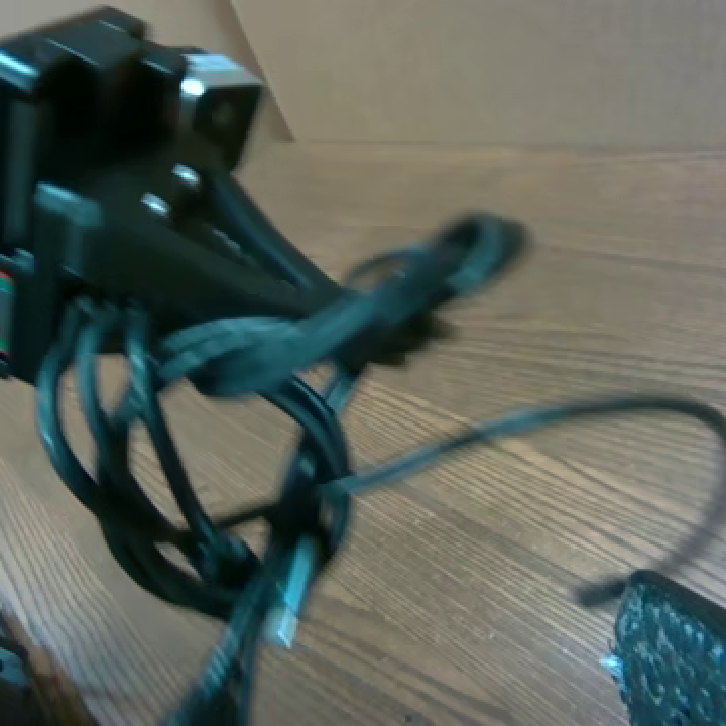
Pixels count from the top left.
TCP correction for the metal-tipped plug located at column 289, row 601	0 inches to the left, 2 inches down.
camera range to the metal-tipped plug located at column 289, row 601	6 inches.
